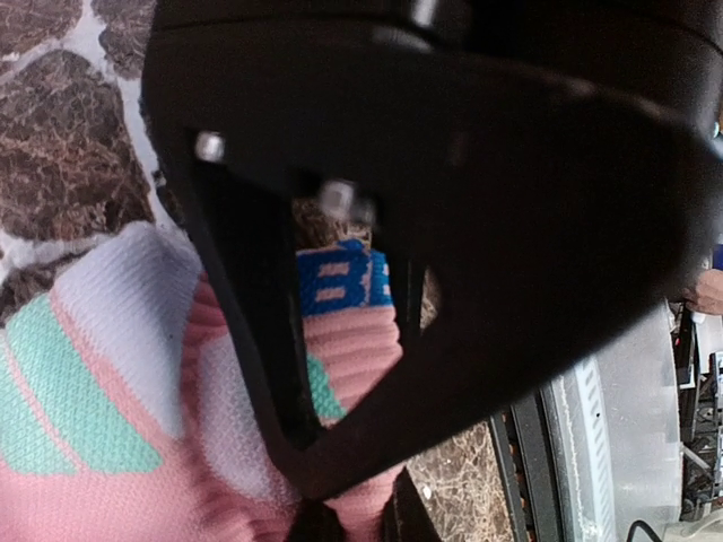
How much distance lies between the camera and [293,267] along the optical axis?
6.3 cm

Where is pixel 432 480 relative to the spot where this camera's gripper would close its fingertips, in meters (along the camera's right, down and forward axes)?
(0.026, 0.019, 0.029)

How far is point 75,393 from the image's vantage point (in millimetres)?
62

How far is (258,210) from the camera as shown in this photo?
5.6 centimetres

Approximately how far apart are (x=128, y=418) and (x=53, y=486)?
23mm

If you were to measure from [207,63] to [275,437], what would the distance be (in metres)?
0.066

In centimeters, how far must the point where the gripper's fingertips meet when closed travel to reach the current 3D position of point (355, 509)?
2.4

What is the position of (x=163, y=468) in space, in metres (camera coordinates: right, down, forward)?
(-0.039, 0.041, 0.067)

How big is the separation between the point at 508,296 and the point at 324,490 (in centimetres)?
6.3

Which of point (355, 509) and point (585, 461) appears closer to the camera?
point (355, 509)

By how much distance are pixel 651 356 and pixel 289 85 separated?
18.93 inches

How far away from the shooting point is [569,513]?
175mm

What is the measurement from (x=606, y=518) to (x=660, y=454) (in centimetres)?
24.3

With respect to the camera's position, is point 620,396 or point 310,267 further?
point 620,396

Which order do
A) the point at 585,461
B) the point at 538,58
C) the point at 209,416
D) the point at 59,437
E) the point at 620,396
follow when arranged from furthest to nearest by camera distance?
1. the point at 620,396
2. the point at 585,461
3. the point at 209,416
4. the point at 59,437
5. the point at 538,58

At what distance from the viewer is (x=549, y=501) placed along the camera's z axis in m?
0.165

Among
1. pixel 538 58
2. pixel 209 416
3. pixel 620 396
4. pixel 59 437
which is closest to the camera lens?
pixel 538 58

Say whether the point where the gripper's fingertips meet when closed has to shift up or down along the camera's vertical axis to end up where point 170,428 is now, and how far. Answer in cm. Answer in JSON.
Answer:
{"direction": "up", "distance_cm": 2.1}

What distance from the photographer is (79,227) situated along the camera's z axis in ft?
0.250

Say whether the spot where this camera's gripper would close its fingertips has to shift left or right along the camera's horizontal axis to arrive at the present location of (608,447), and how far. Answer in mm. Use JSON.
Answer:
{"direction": "right", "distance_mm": 183}

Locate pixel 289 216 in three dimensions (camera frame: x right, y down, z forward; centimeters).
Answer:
(-1.0, -0.9, 6.1)

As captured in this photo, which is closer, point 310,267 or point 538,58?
point 538,58

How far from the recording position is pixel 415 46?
0.023 meters

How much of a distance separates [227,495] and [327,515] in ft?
0.079

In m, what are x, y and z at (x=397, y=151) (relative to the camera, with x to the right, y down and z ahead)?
(0.003, -0.009, 0.028)

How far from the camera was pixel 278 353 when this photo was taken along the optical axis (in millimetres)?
63

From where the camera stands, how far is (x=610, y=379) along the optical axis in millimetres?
236
